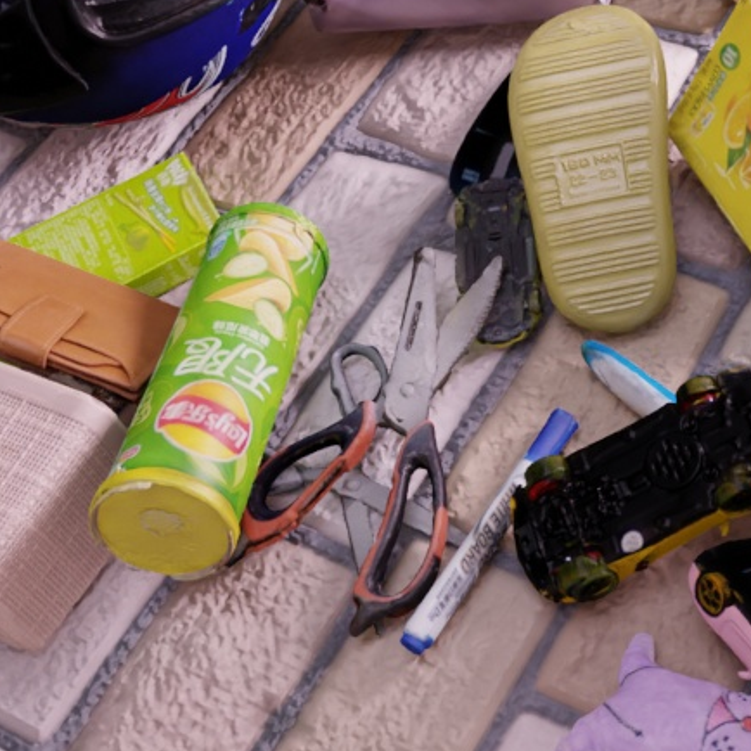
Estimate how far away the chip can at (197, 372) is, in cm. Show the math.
Opposite edges: (302, 214), (145, 569)
True span across the view ~ 20.6 cm
Apparent span = sqrt((302 - 145)**2 + (569 - 214)**2) = 388 px
Focal length ~ 1590 px
Distance from the camera = focal length * true span / apparent span = 1590 * 20.6 / 388 = 84.4 cm
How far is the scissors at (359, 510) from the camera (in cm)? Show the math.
Opposite edges: (374, 349), (244, 551)
True span across the view ~ 12.7 cm
Apparent span = sqrt((374 - 244)**2 + (551 - 349)**2) = 240 px
Distance from the camera = focal length * true span / apparent span = 1590 * 12.7 / 240 = 84.1 cm
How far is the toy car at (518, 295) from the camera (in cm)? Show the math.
Opposite edges: (485, 179), (506, 346)
True span across the view ~ 9.6 cm
Apparent span = sqrt((506 - 485)**2 + (346 - 179)**2) = 168 px
Distance from the camera = focal length * true span / apparent span = 1590 * 9.6 / 168 = 90.9 cm
